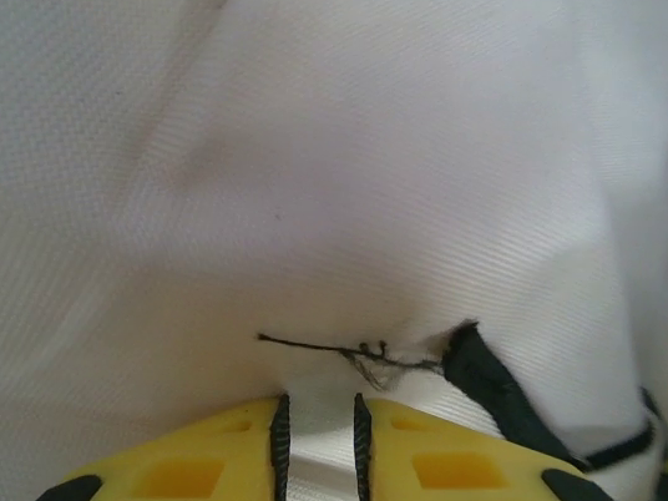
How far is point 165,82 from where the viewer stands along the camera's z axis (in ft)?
0.256

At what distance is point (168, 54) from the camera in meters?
0.077

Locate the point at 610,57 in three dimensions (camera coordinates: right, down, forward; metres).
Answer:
(0.070, -0.049, 0.125)

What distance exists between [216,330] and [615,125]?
0.368 feet

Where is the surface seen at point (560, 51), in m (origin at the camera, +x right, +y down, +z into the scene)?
(0.050, -0.044, 0.108)

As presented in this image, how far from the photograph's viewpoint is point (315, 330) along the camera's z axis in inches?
3.72

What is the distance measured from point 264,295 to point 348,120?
0.035 m

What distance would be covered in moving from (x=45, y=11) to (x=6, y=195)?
2.8 cm

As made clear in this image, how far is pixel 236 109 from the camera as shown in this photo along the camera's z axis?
81mm

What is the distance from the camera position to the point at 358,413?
0.297 ft

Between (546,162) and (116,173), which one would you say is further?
(546,162)

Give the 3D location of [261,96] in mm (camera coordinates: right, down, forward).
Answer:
(-12, -26, 82)

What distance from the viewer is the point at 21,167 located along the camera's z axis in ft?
0.236

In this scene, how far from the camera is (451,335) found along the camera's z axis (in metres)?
0.105

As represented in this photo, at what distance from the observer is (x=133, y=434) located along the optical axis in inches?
3.48

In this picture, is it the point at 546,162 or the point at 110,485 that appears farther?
the point at 546,162

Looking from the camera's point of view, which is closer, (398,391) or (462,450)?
(462,450)

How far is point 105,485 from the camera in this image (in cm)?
6.2

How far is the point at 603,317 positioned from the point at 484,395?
0.120ft

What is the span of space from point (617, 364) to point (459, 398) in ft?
0.147
